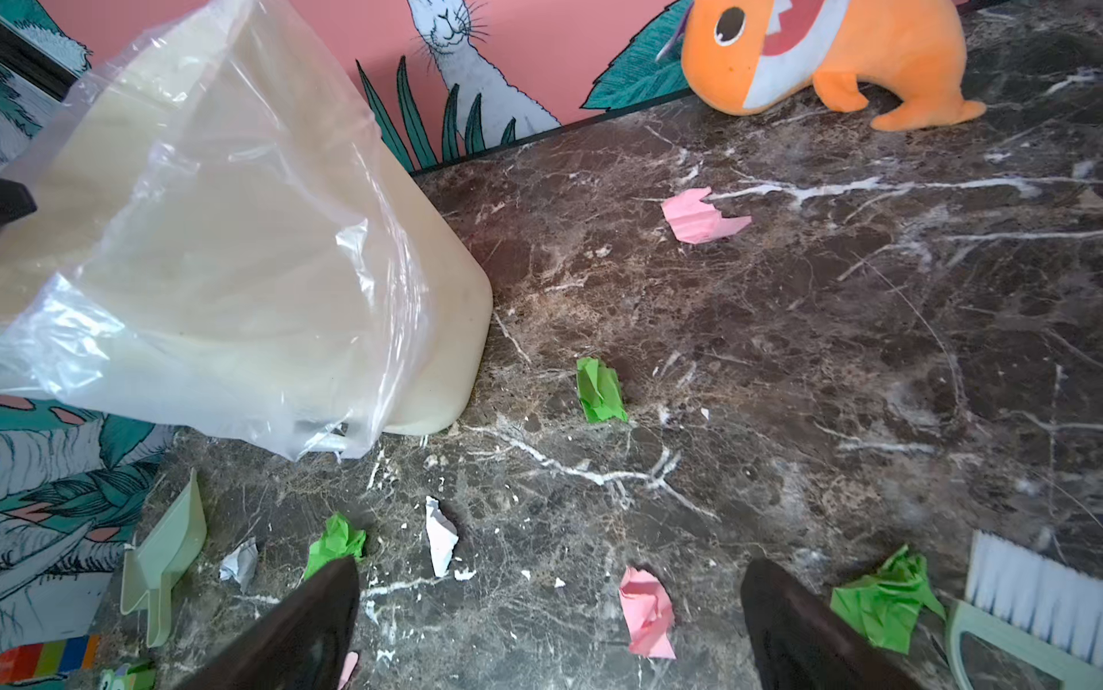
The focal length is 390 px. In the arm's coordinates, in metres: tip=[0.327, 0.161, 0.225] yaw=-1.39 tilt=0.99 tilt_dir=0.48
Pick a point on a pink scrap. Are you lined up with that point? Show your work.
Pink scrap: pixel (648, 616)
Going straight down, the gripper lands at: (670, 569)
Gap right in the picture ≈ -0.018 m
Gap up in the picture ≈ -0.026 m
Picture right, in the arm's axes = (cos(yaw), sin(yaw)) = (cos(-1.39), sin(-1.39)) = (0.180, -0.984)
Picture up, in the arm's axes = (-sin(yaw), cos(yaw)) = (0.984, 0.180)
Move = gap right · picture right + gap up · picture up = -0.018 · (0.180, -0.984) + (-0.026) · (0.984, 0.180) = (-0.029, 0.013) m
Goal = tip + move = (0.327, 0.161) + (-0.029, 0.013) = (0.298, 0.174) m
Length of the move = √((-0.029)² + 0.013²) = 0.032 m
Lined up (within 0.02 m)? 0.032 ≥ 0.02, so no
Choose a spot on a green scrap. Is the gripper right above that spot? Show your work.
Green scrap: pixel (883, 602)
Going straight down, the gripper lands at: (670, 569)
Gap right in the picture ≈ 0.113 m
Gap up in the picture ≈ -0.016 m
Picture right, in the arm's axes = (cos(yaw), sin(yaw)) = (cos(-1.39), sin(-1.39)) = (0.180, -0.984)
Picture up, in the arm's axes = (-sin(yaw), cos(yaw)) = (0.984, 0.180)
Move = gap right · picture right + gap up · picture up = 0.113 · (0.180, -0.984) + (-0.016) · (0.984, 0.180) = (0.005, -0.114) m
Goal = tip + move = (0.327, 0.161) + (0.005, -0.114) = (0.332, 0.047) m
Length of the move = √(0.005² + (-0.114)²) = 0.114 m
Lined up (within 0.02 m)? 0.114 ≥ 0.02, so no
